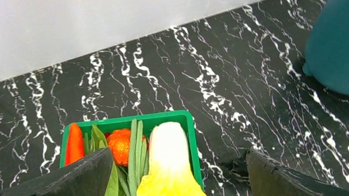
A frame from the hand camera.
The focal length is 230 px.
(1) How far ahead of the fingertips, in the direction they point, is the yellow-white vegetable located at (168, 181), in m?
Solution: Around 0.082 m forward.
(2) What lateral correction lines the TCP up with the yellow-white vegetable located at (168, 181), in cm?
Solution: That's 1.8 cm left.
